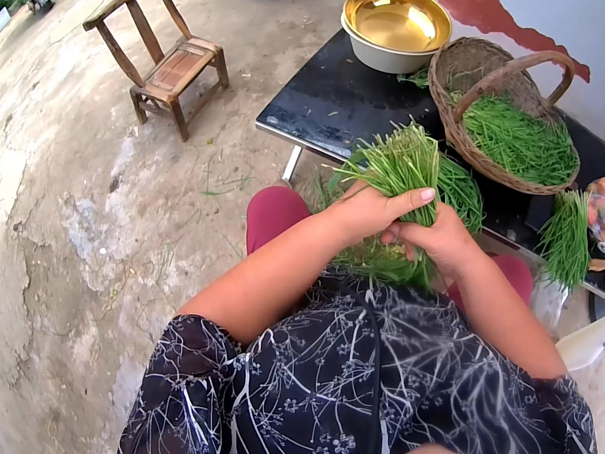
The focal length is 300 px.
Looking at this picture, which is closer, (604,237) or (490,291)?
(490,291)

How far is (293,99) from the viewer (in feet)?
2.373

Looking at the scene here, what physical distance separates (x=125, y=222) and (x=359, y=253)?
3.279 feet

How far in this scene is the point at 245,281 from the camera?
31.7 cm

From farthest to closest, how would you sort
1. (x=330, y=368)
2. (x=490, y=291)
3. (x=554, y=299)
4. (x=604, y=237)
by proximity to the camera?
(x=554, y=299) > (x=604, y=237) > (x=490, y=291) > (x=330, y=368)

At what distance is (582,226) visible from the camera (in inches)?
19.97

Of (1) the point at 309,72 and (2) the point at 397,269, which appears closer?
(2) the point at 397,269

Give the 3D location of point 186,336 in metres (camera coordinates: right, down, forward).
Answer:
(-0.121, 0.107, 0.273)

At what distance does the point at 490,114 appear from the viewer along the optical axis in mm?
594

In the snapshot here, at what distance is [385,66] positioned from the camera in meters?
0.765

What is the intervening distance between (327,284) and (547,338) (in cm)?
30.0

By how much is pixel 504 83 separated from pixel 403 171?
655mm

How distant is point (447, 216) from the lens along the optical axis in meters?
0.328

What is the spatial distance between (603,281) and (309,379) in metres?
0.967

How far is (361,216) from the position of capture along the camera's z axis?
31.2 centimetres

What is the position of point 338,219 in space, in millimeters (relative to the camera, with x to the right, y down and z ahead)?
(38, -7, 314)

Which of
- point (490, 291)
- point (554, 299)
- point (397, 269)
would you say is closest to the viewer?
point (490, 291)

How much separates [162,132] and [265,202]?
0.952 meters

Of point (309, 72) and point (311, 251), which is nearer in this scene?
point (311, 251)

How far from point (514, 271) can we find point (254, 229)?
1.886 ft

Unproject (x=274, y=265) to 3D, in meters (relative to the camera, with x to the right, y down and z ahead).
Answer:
(-0.030, 0.040, 0.317)

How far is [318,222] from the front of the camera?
319 mm

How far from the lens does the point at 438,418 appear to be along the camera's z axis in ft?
0.604
